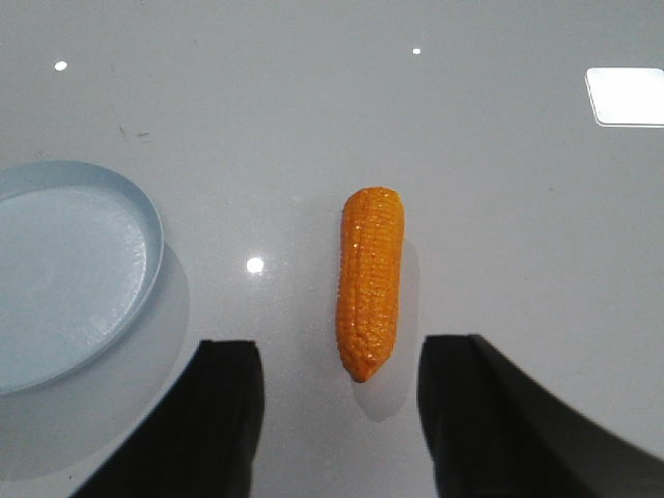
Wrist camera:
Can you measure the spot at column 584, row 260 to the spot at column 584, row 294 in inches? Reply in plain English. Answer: Straight line: 1 inch.
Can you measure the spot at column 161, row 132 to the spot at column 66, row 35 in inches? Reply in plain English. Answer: Straight line: 8 inches.
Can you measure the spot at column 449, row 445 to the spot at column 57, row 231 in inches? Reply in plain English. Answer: Straight line: 16 inches.
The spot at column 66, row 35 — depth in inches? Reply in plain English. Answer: 22 inches or so.
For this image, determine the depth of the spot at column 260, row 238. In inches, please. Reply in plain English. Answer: Looks like 15 inches.
